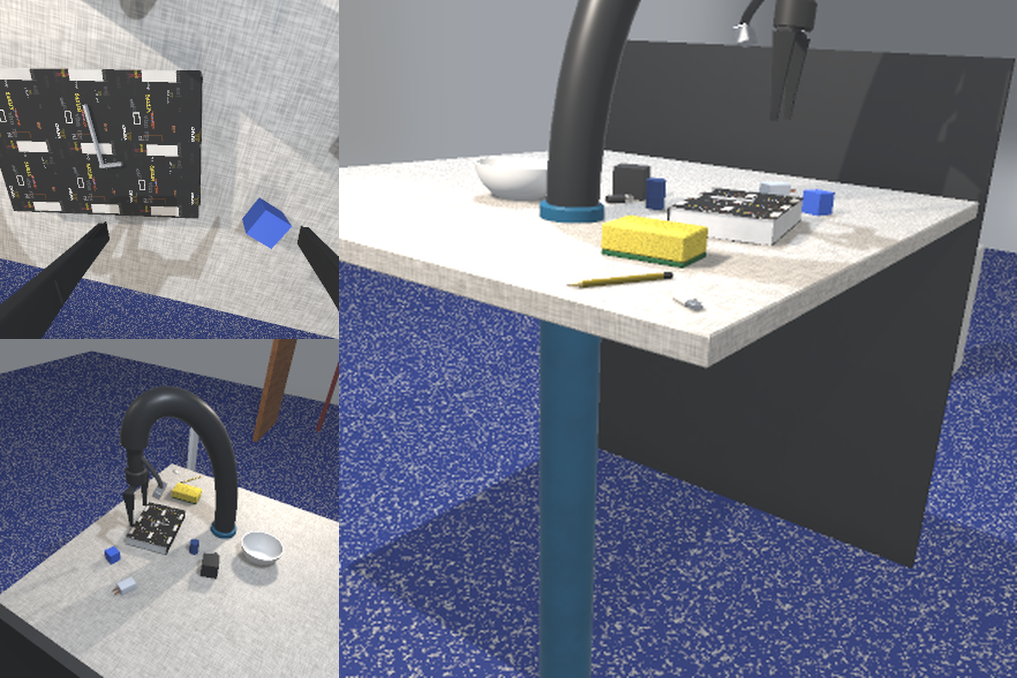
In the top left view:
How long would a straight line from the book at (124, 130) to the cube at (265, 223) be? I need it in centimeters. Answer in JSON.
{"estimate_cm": 17}

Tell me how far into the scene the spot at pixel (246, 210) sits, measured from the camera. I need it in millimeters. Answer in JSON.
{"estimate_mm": 247}

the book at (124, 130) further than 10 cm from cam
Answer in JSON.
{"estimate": true}

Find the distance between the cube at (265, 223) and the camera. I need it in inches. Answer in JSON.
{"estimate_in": 8}

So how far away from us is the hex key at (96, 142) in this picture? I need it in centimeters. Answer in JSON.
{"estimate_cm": 22}

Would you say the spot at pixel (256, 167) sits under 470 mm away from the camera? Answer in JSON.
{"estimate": true}

